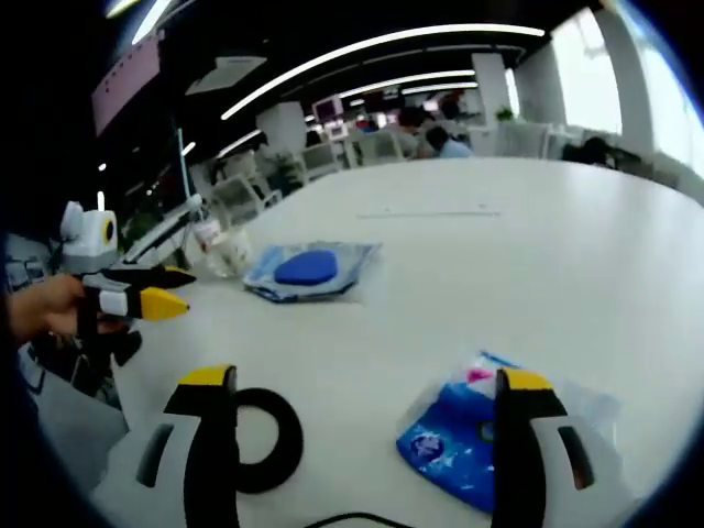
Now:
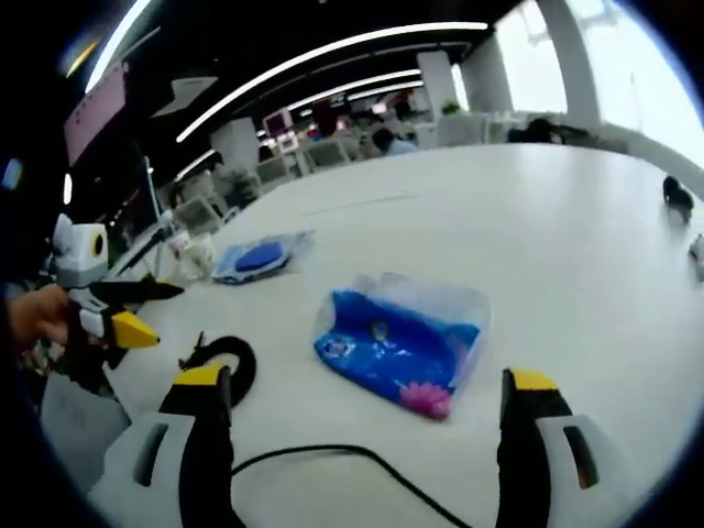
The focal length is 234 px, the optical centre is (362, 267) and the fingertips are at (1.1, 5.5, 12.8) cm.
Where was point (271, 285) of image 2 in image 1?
[323, 313]
